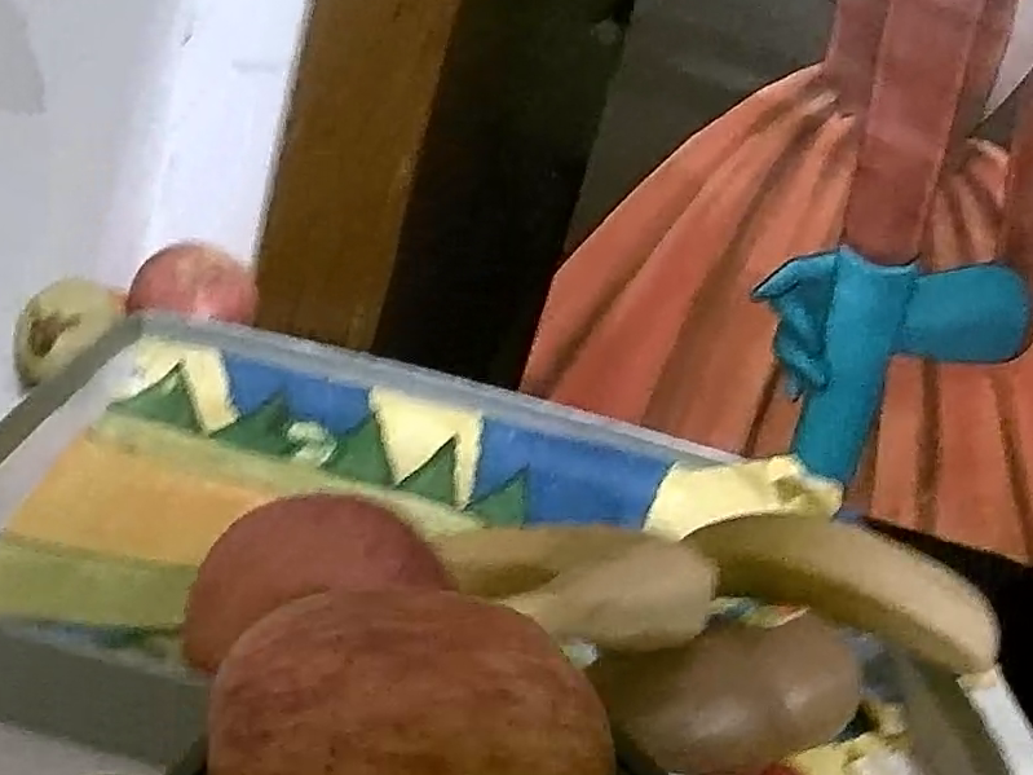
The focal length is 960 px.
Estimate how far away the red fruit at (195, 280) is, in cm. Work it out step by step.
Real size ~ 6.3 cm
Opposite edges: (136, 274), (256, 288)
Size in pixels = sqrt((256 - 136)**2 + (288 - 274)**2) = 121 px
Distance = focal length * real size / size in pixels = 960 * 6.3 / 121 = 50.0 cm
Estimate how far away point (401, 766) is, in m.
0.10
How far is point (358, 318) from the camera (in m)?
0.55
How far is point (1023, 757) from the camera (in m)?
0.35
